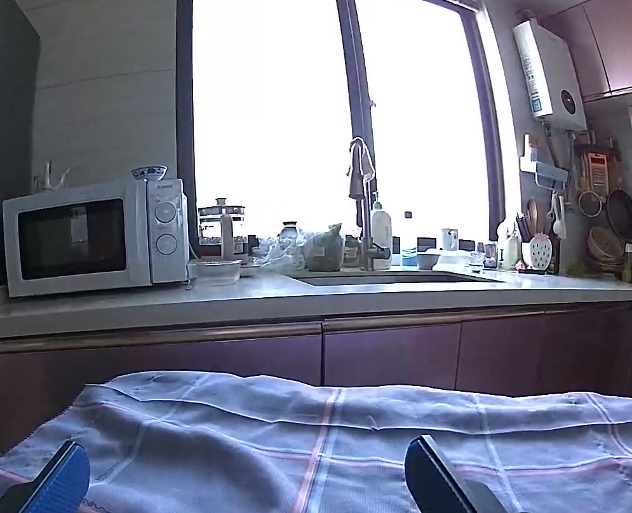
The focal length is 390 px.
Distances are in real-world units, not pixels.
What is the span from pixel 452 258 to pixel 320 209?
21.06 inches

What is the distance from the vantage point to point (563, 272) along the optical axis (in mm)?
1653

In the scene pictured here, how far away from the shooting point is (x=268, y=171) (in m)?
1.398

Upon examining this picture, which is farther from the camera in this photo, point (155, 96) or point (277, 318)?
point (155, 96)

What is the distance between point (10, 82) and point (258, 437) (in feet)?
3.820

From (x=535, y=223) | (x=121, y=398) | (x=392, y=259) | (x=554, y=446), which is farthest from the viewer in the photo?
(x=535, y=223)

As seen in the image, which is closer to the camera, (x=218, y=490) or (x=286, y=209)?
(x=218, y=490)

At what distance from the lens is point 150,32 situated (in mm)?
1136

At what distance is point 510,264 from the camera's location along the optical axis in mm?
1621

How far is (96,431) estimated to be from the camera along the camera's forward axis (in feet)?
1.029

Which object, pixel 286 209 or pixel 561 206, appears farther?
pixel 561 206

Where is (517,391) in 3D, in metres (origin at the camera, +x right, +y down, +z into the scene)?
(0.570, 0.331, 0.925)

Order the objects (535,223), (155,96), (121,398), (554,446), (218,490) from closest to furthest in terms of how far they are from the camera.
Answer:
(218,490) < (554,446) < (121,398) < (155,96) < (535,223)

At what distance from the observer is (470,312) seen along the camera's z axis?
0.853 m

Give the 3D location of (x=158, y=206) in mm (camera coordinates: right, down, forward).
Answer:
(-346, -122, 825)

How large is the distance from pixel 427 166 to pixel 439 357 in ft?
3.412

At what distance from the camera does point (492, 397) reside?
1.337 ft

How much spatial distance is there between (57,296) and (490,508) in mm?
927

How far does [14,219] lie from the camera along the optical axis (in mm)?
713

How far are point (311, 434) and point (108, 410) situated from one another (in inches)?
8.42

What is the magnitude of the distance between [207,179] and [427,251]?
2.727 ft

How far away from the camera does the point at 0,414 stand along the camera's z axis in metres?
0.535

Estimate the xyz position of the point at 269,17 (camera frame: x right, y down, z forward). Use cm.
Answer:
(-13.5, -100.2, 139.4)
